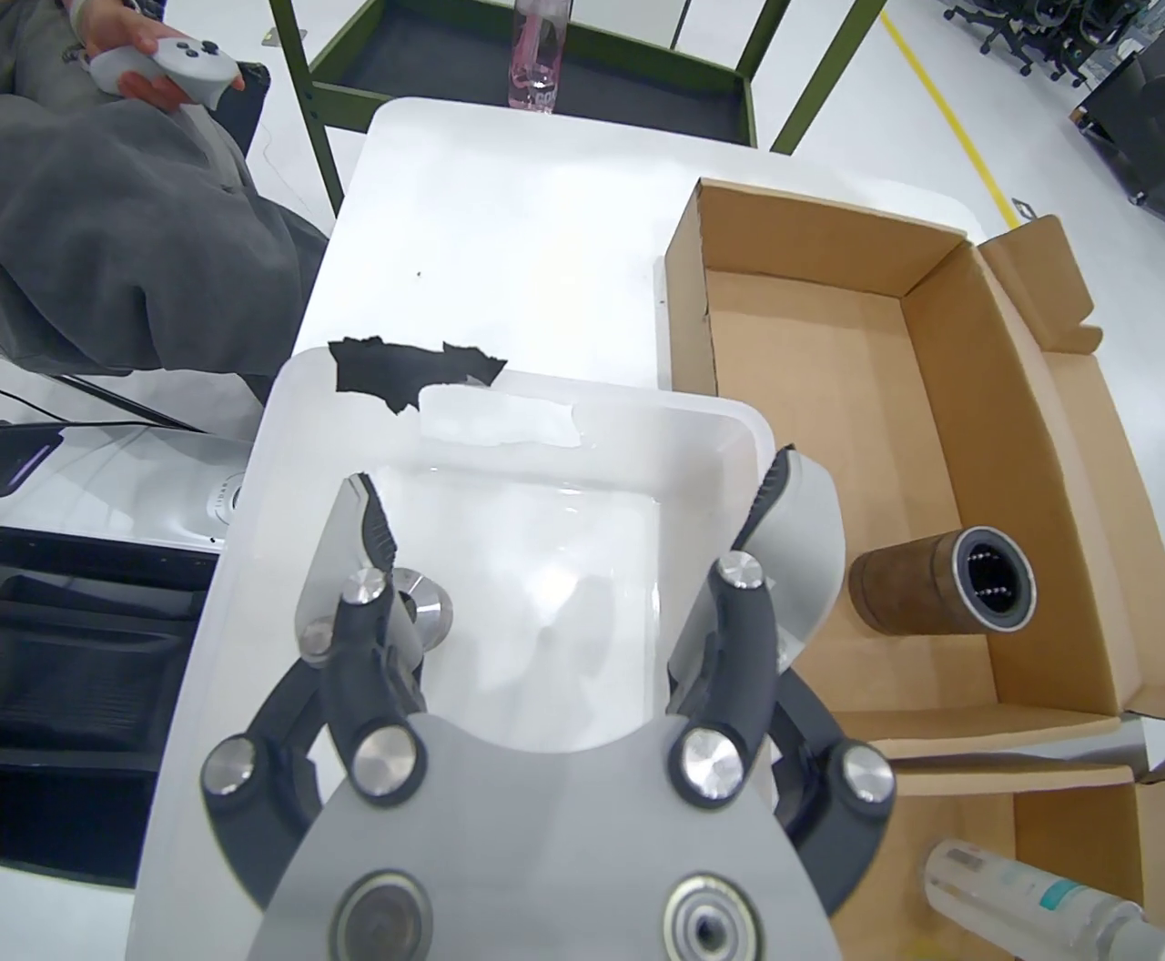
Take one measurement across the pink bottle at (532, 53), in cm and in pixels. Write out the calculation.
Actual size ~ 7.1 cm
Opposite edges: (513, 52), (562, 56)
Size in pixels = sqrt((562 - 513)**2 + (56 - 52)**2) = 49 px
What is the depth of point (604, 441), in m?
0.214
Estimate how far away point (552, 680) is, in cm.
22.6
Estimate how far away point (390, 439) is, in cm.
23.1
